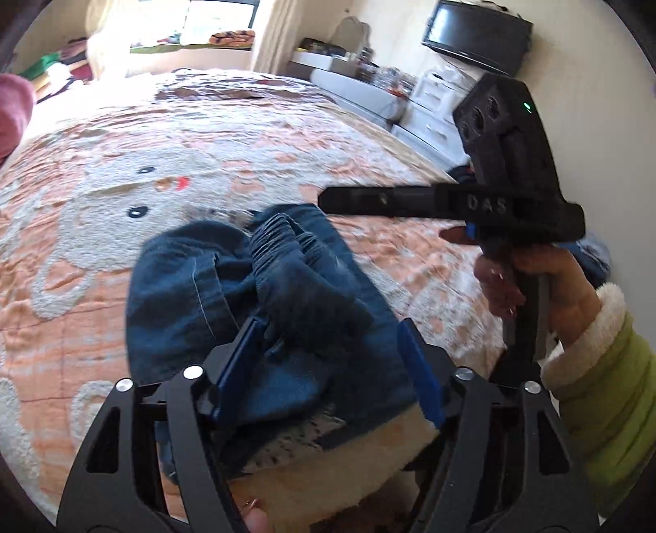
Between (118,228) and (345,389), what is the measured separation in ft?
0.91

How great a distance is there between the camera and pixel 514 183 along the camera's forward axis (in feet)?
0.42

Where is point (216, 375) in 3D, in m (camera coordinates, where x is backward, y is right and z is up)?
(-0.080, -0.041, -0.042)

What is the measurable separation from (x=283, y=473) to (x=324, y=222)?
231 millimetres

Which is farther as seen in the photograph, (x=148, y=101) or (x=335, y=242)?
(x=148, y=101)

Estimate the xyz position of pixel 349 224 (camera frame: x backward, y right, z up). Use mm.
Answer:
(-325, 29, 47)

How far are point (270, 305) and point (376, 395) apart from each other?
94 mm

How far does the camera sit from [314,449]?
0.12m

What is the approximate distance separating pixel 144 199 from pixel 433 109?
151.8 centimetres

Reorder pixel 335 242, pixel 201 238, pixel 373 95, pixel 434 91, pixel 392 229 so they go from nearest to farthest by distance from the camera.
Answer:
pixel 201 238 < pixel 335 242 < pixel 392 229 < pixel 434 91 < pixel 373 95

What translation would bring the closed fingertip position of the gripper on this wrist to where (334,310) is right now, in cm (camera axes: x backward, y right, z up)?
(-2.0, 0.5, 0.5)

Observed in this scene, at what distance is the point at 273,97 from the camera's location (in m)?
0.75

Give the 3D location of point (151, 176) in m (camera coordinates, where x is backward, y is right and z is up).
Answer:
(-0.285, -0.255, 0.123)

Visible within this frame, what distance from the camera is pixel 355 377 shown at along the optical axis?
0.517 ft

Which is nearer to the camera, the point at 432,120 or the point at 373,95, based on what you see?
the point at 432,120

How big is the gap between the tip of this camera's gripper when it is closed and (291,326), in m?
0.03

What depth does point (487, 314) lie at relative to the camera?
0.890 ft

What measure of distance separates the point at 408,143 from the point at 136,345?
1619mm

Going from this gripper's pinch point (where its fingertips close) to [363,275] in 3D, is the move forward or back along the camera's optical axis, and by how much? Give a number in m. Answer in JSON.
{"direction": "forward", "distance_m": 0.097}

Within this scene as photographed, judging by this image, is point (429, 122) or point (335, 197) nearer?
point (335, 197)

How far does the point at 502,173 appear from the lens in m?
0.14

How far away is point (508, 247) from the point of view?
0.447ft

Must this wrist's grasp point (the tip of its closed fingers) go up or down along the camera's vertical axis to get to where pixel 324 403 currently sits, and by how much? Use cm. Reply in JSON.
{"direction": "down", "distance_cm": 5.5}

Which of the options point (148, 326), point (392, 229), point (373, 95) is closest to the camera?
point (148, 326)

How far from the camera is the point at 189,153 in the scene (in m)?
0.35

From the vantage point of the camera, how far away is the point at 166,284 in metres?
0.14

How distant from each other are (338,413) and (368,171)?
1.375 ft
